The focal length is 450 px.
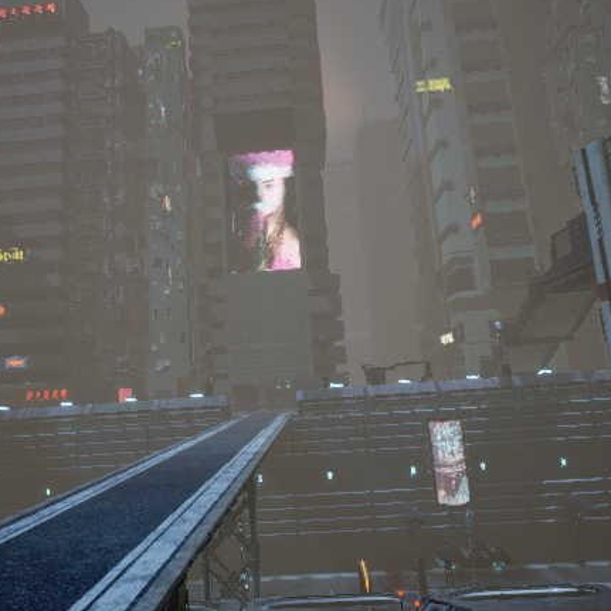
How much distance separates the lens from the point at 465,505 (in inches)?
1375

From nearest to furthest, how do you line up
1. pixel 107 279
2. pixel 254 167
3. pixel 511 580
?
pixel 511 580
pixel 107 279
pixel 254 167

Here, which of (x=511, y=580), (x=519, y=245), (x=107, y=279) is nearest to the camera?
(x=511, y=580)

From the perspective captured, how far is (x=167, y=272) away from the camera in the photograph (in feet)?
160

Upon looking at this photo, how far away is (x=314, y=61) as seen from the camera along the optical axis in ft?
197

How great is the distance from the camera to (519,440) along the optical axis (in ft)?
121

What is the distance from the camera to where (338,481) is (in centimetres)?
3649

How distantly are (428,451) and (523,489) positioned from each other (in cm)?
766

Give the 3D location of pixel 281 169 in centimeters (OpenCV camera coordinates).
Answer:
(-375, -2017, 6738)

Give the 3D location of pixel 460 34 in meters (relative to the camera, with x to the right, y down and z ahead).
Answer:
(20.45, -36.14, 61.94)

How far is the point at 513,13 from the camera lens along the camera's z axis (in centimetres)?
7777

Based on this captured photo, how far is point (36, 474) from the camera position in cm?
3666

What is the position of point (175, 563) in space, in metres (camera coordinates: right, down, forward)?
(-1.96, 3.85, 6.64)

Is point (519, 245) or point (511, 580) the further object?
point (519, 245)

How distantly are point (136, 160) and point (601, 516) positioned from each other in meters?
58.7

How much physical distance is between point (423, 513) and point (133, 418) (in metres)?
24.8

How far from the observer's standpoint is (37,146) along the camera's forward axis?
2066 inches

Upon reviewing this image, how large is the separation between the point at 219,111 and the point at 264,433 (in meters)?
39.6

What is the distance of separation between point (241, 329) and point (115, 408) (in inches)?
632

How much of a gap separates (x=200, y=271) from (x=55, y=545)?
192 feet

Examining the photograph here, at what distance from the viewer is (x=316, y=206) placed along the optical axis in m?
55.1

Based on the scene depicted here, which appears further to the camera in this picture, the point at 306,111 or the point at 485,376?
the point at 306,111
